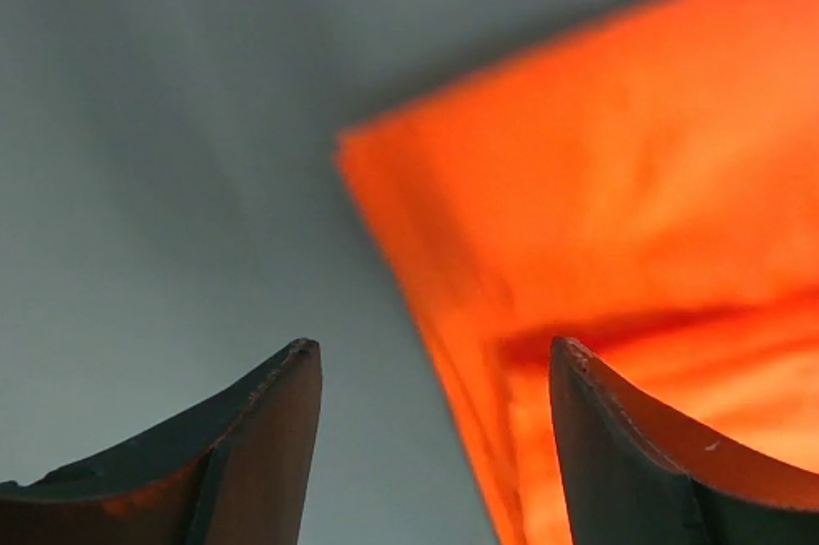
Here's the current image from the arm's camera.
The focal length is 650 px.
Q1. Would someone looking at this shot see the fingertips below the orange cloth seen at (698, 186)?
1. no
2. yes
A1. 2.

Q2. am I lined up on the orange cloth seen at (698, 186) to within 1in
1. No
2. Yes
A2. 1.

